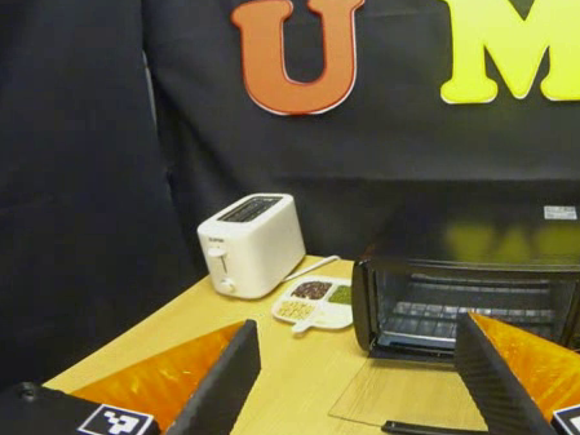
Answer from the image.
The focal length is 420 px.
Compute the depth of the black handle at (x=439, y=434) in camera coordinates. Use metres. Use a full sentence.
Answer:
In this image, the depth of the black handle at (x=439, y=434) is roughly 0.36 metres.
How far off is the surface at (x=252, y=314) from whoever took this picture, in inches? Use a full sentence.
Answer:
The surface at (x=252, y=314) appears at a camera distance of 26 inches.
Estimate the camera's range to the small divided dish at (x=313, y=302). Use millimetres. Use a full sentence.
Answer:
The small divided dish at (x=313, y=302) has a depth from the camera of 656 millimetres.
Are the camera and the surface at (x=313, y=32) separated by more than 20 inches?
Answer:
Yes
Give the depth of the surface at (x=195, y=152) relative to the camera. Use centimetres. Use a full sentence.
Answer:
Seen from the camera, the surface at (x=195, y=152) lies at a depth of 95 centimetres.
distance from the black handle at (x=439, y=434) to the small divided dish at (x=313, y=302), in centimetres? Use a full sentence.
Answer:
A straight line from the black handle at (x=439, y=434) to the small divided dish at (x=313, y=302) would be 33 centimetres long.
